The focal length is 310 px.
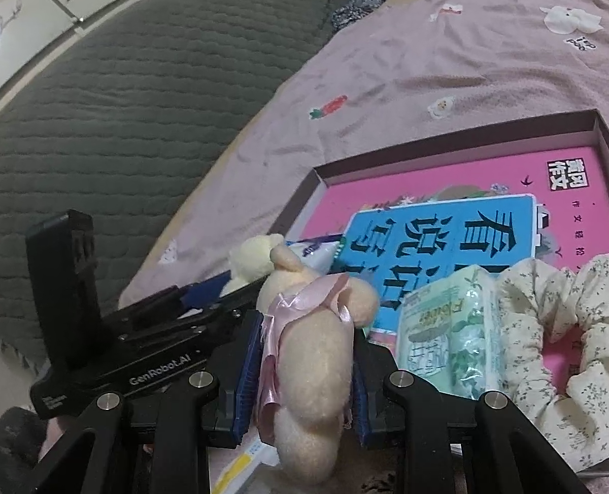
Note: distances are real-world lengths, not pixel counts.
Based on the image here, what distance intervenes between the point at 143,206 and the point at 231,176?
0.804ft

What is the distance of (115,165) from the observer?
60.4 centimetres

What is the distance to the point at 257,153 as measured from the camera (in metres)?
0.55

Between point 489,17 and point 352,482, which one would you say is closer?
point 352,482

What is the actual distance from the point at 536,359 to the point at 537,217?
0.341ft

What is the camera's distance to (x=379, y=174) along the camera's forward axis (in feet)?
1.00

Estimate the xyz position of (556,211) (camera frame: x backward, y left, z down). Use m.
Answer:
(-0.154, -0.164, -0.022)

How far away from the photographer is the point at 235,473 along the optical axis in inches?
6.69

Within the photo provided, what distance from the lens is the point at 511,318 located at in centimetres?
11.9

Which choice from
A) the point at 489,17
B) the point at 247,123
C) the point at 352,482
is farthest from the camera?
the point at 247,123

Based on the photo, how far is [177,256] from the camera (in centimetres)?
47.9

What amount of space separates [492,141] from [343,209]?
6.29 inches

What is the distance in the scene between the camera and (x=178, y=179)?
0.69 metres

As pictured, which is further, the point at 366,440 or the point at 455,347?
the point at 455,347

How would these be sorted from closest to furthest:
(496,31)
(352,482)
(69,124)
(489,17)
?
1. (352,482)
2. (496,31)
3. (489,17)
4. (69,124)

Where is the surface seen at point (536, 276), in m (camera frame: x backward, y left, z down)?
(-0.121, -0.112, 0.015)

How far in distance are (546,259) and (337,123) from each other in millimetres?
359

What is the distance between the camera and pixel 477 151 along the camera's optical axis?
22.5 cm

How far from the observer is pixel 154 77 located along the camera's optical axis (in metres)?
0.66

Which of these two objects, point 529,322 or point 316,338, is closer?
point 316,338

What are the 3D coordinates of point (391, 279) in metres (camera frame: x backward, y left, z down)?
(-0.214, -0.061, 0.023)

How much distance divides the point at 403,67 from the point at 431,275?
1.211 ft

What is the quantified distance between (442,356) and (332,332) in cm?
6.7
